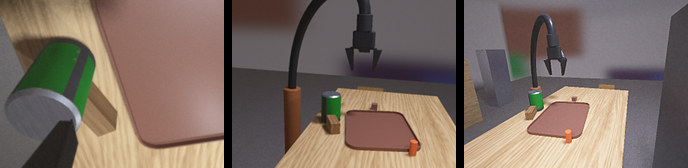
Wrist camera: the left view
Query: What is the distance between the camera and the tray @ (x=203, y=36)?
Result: 264 mm
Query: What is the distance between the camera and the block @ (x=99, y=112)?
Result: 311 mm
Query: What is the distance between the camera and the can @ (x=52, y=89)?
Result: 205 mm
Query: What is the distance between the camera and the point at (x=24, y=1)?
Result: 261 mm
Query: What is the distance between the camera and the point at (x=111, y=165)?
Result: 465 mm
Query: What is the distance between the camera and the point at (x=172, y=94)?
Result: 328 mm
